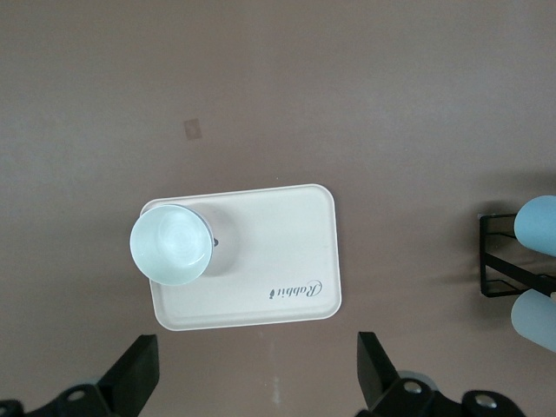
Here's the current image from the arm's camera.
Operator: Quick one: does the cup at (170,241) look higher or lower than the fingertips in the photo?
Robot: higher
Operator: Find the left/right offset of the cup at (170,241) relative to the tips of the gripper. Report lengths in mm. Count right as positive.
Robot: -163
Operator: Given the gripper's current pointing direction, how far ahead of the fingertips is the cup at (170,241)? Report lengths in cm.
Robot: 36.3
